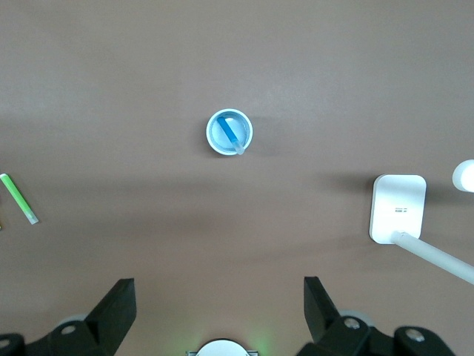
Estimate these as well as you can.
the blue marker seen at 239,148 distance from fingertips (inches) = 16
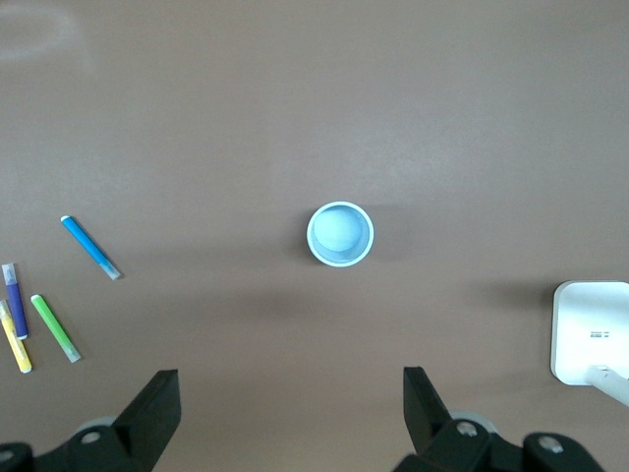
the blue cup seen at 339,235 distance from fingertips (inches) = 18
